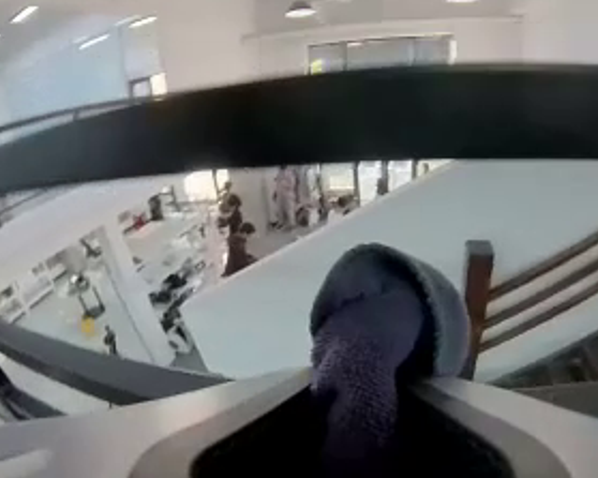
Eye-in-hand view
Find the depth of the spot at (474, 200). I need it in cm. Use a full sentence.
The camera sees the spot at (474, 200) at a depth of 120.4 centimetres.

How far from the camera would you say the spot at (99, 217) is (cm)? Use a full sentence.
The spot at (99, 217) sits 290.2 centimetres from the camera.

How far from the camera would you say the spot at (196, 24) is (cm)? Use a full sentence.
Measured from the camera, the spot at (196, 24) is 397.5 centimetres away.

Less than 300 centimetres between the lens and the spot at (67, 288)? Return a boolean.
False

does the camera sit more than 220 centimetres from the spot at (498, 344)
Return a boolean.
False

